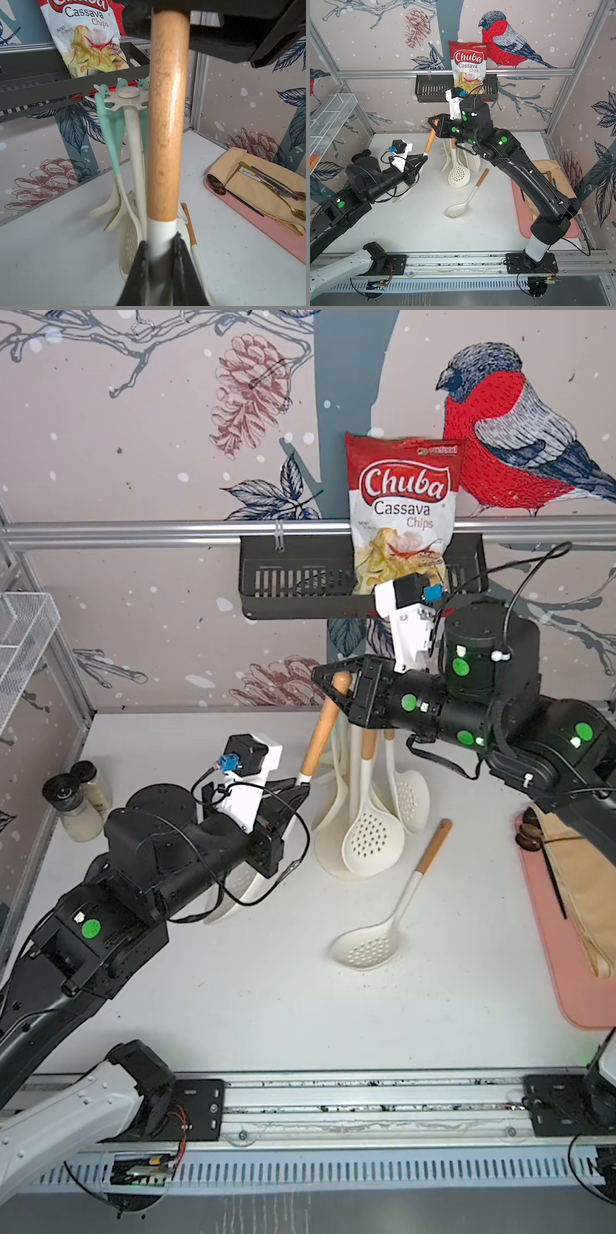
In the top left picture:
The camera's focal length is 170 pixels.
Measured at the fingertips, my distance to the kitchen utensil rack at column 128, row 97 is 16 centimetres.
